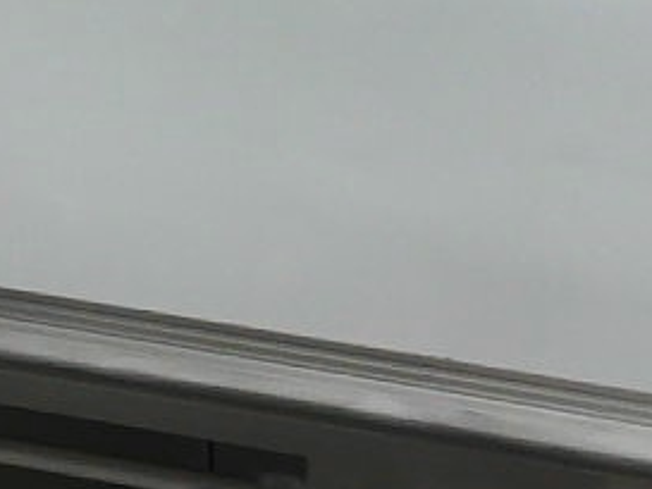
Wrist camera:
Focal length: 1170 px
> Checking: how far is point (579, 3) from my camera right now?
roughly 27.5 centimeters
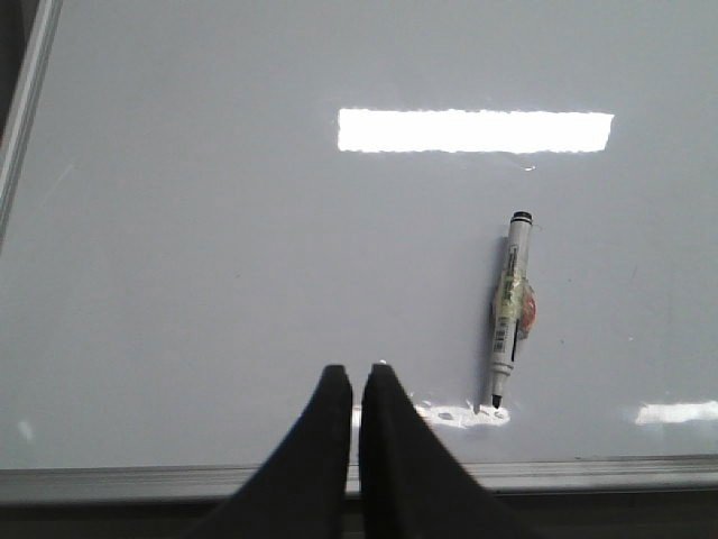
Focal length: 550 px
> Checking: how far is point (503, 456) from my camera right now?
roughly 35.6 centimeters
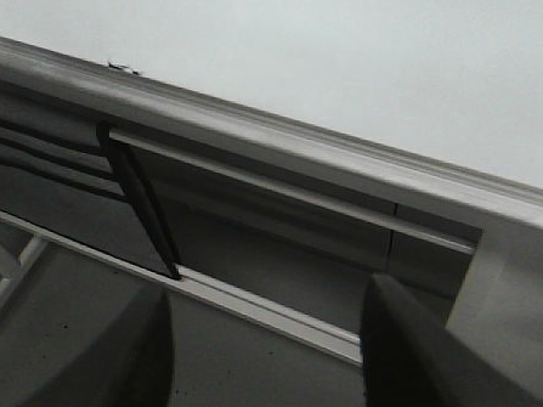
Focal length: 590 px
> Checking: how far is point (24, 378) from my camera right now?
roughly 111.0 centimeters
